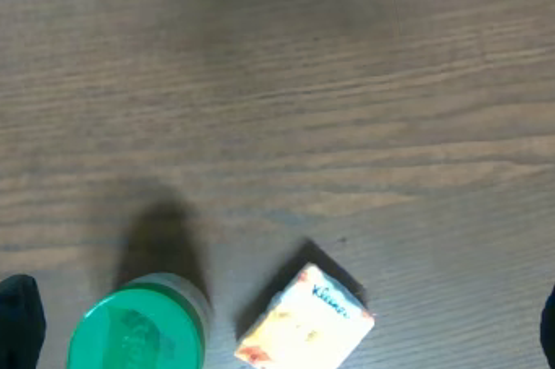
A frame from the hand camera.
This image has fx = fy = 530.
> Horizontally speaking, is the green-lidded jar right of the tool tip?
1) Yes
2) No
2
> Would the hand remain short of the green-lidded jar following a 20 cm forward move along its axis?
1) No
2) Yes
1
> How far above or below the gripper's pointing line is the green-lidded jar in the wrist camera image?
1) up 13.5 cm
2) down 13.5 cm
2
